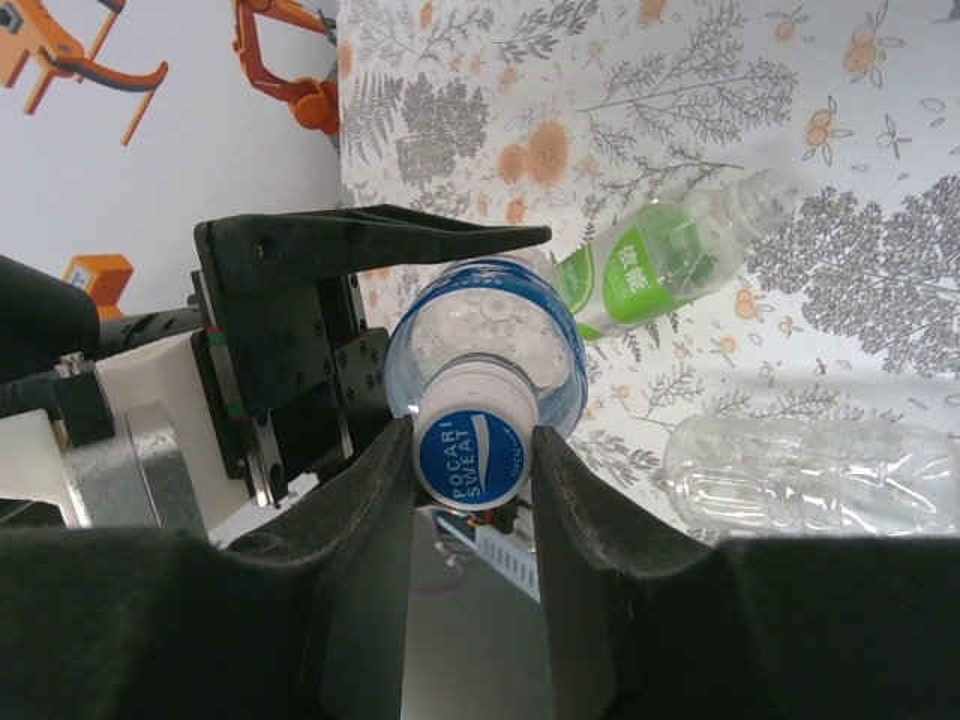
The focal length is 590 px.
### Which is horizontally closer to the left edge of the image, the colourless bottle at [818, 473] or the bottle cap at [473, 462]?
The bottle cap.

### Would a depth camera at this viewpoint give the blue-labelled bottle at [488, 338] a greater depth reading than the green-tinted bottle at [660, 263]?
No.

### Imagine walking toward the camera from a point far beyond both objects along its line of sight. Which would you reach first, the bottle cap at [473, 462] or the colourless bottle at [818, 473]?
The colourless bottle.

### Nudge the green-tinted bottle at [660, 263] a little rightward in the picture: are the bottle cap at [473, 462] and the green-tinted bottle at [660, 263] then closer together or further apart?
Further apart.

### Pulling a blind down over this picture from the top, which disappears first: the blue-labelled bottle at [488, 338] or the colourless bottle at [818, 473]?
The blue-labelled bottle.

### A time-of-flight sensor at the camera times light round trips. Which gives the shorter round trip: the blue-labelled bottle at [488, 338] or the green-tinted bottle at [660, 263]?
The blue-labelled bottle.

